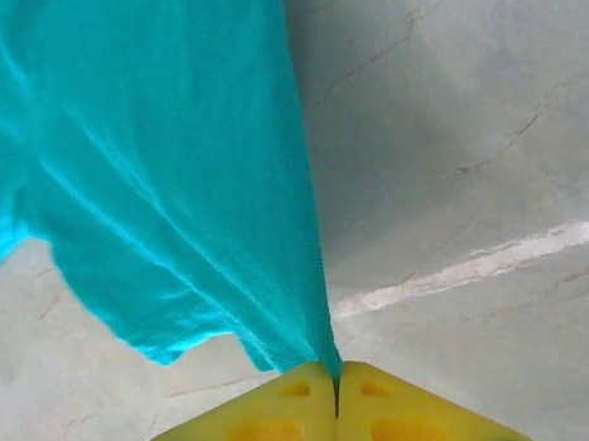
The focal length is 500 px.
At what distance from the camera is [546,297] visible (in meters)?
0.14

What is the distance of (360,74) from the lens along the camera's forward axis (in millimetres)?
138

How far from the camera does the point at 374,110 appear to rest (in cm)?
14.0

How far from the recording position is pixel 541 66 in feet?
0.38

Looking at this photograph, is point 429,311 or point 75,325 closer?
point 429,311

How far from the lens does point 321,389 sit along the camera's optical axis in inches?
3.12

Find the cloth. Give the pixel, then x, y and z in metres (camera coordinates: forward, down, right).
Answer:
(168,149), at (0.171, -0.024, -0.042)

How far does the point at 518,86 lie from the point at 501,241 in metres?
0.04

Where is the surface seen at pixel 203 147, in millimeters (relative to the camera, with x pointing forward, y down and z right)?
(164, -24, -29)

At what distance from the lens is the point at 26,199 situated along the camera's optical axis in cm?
22.8

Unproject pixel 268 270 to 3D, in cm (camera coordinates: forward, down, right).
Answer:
(16.4, 1.6, -0.8)

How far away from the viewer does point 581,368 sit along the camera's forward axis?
5.59 inches

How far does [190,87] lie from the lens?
0.16 m

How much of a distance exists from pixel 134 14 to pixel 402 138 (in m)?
0.09

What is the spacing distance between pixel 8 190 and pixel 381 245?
0.572ft

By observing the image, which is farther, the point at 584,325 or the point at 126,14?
the point at 126,14

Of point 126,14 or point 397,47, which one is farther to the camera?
point 126,14

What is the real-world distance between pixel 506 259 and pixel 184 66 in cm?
11.3
